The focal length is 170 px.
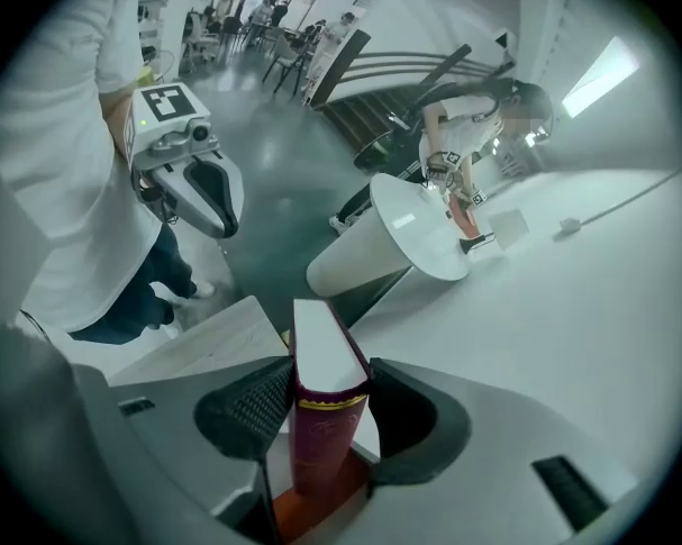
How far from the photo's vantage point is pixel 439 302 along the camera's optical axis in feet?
2.577

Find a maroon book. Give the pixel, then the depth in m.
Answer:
[325, 378], 0.094 m

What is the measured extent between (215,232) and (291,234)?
1.101 m

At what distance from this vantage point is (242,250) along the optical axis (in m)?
0.966

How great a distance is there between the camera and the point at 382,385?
88 mm

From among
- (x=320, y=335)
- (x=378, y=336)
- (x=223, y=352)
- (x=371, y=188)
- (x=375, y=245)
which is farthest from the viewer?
(x=378, y=336)

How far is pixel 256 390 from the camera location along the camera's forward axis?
0.203 feet

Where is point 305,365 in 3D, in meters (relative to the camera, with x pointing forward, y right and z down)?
(0.098, -0.023, 0.059)

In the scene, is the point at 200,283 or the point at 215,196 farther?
the point at 200,283

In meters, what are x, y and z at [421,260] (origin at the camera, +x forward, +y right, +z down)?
(0.568, 0.284, -0.044)

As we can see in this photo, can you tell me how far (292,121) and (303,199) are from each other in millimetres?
1324

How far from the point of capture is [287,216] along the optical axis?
1.218m

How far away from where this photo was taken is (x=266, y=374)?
0.072 metres

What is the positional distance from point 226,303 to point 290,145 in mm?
1653

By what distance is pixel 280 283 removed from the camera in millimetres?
1033

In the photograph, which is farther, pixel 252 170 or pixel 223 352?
pixel 252 170

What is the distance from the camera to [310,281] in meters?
1.096

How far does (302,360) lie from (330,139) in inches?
100.69
